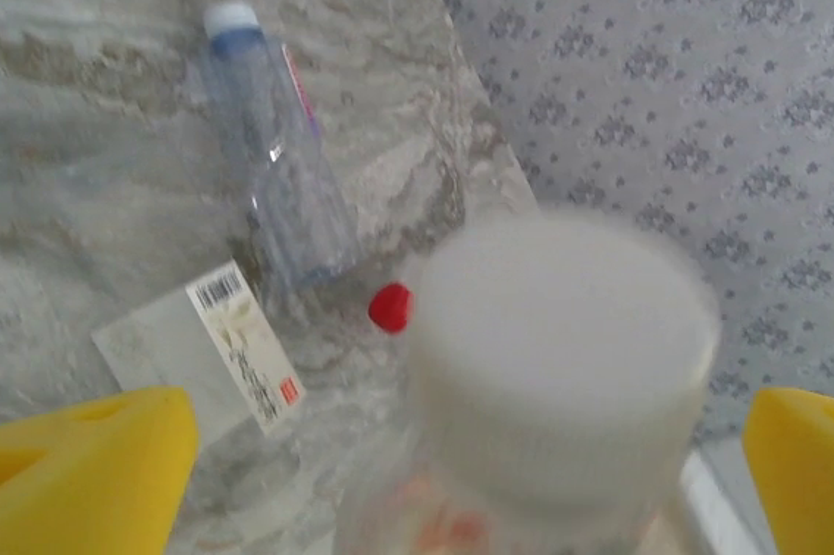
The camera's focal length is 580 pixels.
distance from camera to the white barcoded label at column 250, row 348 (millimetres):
278
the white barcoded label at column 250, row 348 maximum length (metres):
0.080
